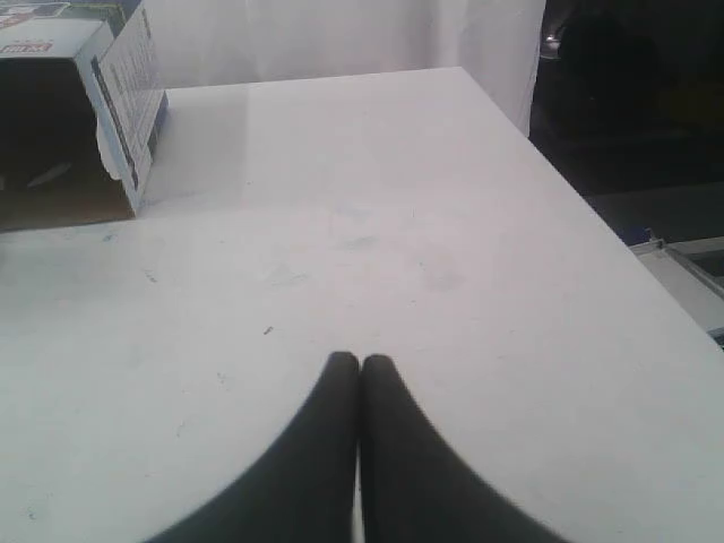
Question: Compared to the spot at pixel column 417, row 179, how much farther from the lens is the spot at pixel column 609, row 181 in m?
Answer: 1.37 meters

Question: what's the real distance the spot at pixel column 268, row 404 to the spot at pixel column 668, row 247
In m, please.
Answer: 1.49 meters

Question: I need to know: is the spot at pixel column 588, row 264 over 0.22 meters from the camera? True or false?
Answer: True

